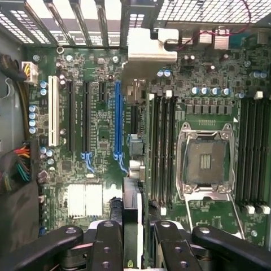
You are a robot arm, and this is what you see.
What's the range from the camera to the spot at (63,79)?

26.9 centimetres

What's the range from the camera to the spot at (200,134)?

29.4 centimetres

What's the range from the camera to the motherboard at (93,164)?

28.7 centimetres

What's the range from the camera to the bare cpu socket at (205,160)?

29.9 centimetres

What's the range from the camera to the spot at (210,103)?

29.5 centimetres

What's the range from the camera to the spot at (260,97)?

28.2 centimetres

